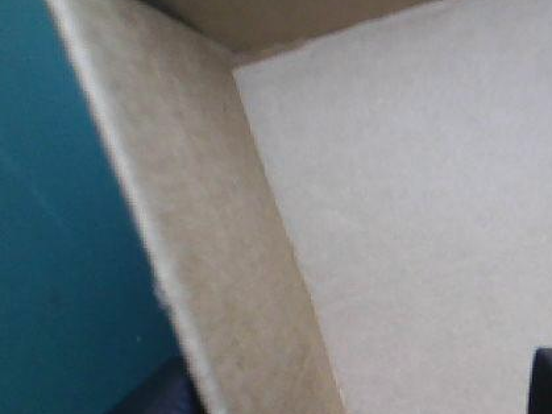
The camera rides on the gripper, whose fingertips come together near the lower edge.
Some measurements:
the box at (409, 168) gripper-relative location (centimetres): right: 1; up: 1; forward: 11
